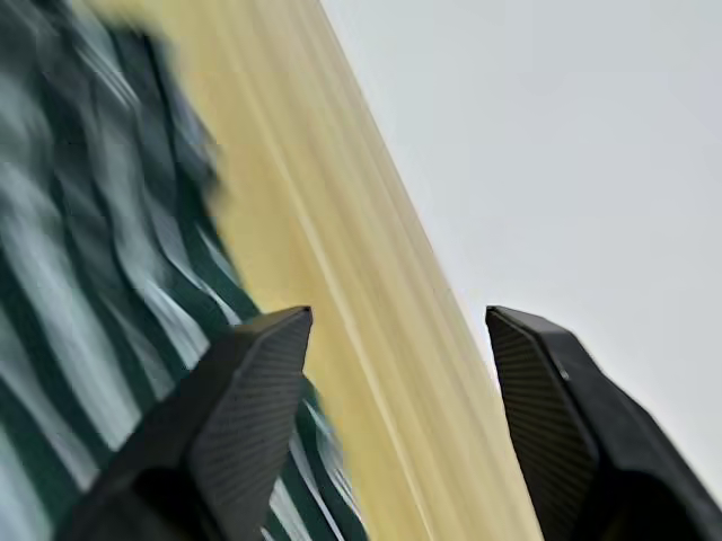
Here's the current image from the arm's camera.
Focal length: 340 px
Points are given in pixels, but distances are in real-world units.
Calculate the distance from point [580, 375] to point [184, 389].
About 0.071 m

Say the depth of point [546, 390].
About 0.064 m

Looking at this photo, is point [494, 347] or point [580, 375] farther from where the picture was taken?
Point [494, 347]

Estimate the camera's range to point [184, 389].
About 0.061 m

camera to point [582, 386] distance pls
About 0.060 m

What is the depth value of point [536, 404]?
About 0.068 m

